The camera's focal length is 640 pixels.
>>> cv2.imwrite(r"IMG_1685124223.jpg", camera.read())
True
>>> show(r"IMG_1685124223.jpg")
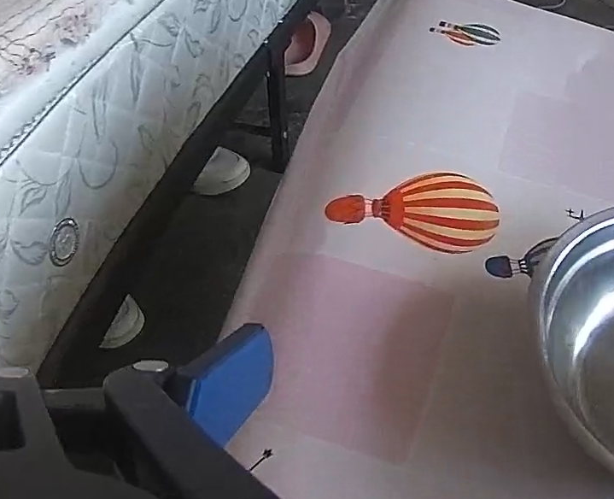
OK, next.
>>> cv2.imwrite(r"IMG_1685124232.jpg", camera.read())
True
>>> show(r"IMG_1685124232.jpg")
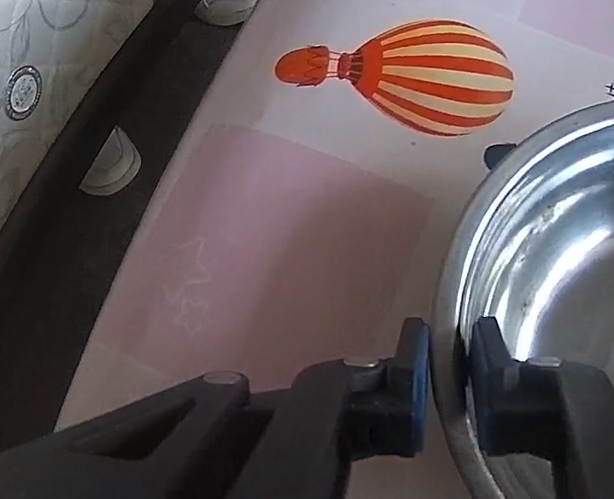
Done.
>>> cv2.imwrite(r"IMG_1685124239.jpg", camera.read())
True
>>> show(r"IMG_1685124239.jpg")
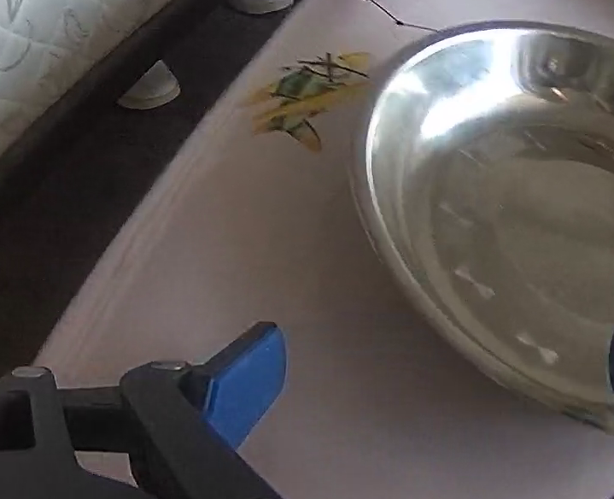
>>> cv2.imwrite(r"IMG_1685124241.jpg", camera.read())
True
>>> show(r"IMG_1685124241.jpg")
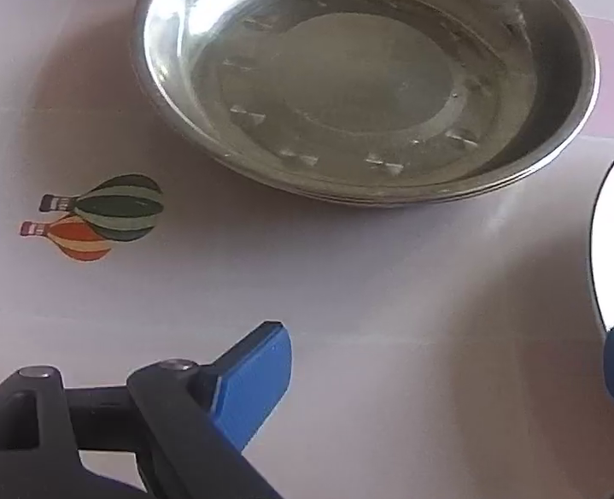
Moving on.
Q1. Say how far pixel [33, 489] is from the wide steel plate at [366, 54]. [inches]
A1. 9.9

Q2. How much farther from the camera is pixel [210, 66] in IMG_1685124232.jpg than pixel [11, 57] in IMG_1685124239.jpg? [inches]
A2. 17.3

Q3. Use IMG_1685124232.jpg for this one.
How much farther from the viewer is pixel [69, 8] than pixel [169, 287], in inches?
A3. 10.1

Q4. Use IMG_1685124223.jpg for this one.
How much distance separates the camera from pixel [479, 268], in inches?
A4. 12.9

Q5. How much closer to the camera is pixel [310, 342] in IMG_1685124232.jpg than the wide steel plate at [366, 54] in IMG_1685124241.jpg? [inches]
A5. 3.0

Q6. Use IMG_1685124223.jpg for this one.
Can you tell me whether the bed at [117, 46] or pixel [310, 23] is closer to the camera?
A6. bed at [117, 46]

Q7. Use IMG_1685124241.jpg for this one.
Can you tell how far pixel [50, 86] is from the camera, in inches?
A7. 10.7

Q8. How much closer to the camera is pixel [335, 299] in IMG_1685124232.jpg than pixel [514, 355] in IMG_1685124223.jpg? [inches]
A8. 3.0

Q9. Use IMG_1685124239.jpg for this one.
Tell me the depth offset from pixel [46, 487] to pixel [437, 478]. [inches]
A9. 4.1

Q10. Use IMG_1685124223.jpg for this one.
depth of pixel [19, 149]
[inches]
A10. 18.5

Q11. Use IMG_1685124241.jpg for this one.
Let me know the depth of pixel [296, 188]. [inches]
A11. 7.9

